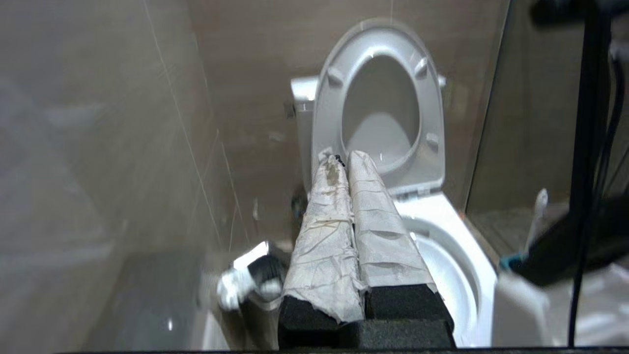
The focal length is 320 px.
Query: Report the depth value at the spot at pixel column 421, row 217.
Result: 90.2 centimeters
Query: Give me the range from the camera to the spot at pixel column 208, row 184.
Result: 88.5 centimeters
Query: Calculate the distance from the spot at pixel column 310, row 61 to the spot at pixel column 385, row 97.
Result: 32.4 centimeters
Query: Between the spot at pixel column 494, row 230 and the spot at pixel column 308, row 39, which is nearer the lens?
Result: The spot at pixel column 308, row 39
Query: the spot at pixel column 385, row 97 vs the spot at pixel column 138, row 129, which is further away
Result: The spot at pixel column 385, row 97
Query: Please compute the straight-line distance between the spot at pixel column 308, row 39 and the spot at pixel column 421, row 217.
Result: 63.9 centimeters
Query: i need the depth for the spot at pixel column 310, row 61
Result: 103.1 centimeters
